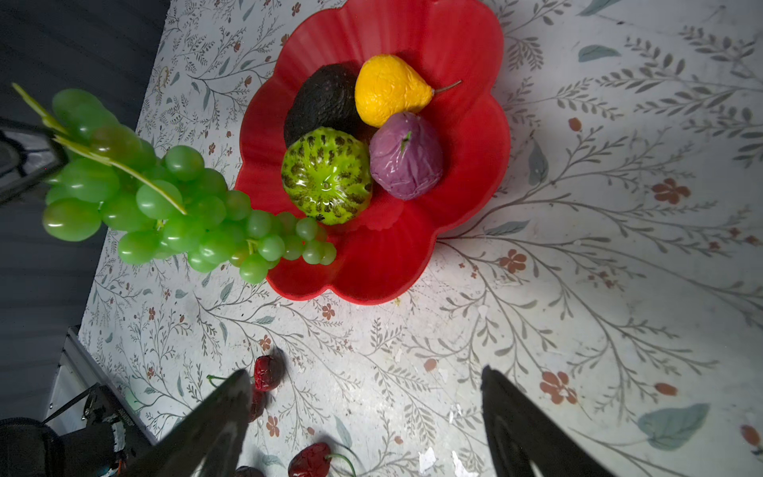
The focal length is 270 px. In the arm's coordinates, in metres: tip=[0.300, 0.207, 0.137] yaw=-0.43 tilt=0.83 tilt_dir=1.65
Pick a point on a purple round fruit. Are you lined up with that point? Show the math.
Purple round fruit: at (406, 151)
Spot straight below the gripper: (444, 339)
Error right in the image: about 0.000 m
Error up in the image: about 0.113 m
Image right, in the arm's axes = (cos(yaw), sin(yaw)) = (cos(-0.43), sin(-0.43)) = (0.909, -0.417)
Image up, in the arm's axes = (-sin(yaw), cos(yaw)) = (0.417, 0.909)
Move = error right * image right + error up * image up = 0.000 * (0.909, -0.417) + 0.113 * (0.417, 0.909) = (0.047, 0.103) m
New position = tip + move = (0.300, 0.207) + (0.047, 0.103) = (0.347, 0.310) m
Length of the move = sqrt(0.047^2 + 0.103^2) = 0.113 m
Lined up (within 0.02 m)? 0.113 >= 0.02, so no
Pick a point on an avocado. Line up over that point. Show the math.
Avocado: at (324, 101)
Spot straight below the gripper: (444, 339)
Error right in the image: about -0.074 m
Error up in the image: about 0.180 m
Image right, in the arm's axes = (cos(yaw), sin(yaw)) = (cos(-0.43), sin(-0.43)) = (0.909, -0.417)
Image up, in the arm's axes = (-sin(yaw), cos(yaw)) = (0.417, 0.909)
Move = error right * image right + error up * image up = -0.074 * (0.909, -0.417) + 0.180 * (0.417, 0.909) = (0.008, 0.194) m
New position = tip + move = (0.300, 0.207) + (0.008, 0.194) = (0.308, 0.401) m
Length of the move = sqrt(0.008^2 + 0.194^2) = 0.194 m
Lined up before the move (within 0.02 m)? 0.194 >= 0.02, so no
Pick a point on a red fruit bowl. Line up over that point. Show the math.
Red fruit bowl: at (446, 35)
Spot straight below the gripper: (444, 339)
Error right in the image: about 0.027 m
Error up in the image: about 0.206 m
Image right, in the arm's axes = (cos(yaw), sin(yaw)) = (cos(-0.43), sin(-0.43)) = (0.909, -0.417)
Image up, in the arm's axes = (-sin(yaw), cos(yaw)) = (0.417, 0.909)
Move = error right * image right + error up * image up = 0.027 * (0.909, -0.417) + 0.206 * (0.417, 0.909) = (0.110, 0.176) m
New position = tip + move = (0.300, 0.207) + (0.110, 0.176) = (0.410, 0.383) m
Length of the move = sqrt(0.110^2 + 0.176^2) = 0.208 m
Lined up before the move (within 0.02 m)? 0.208 >= 0.02, so no
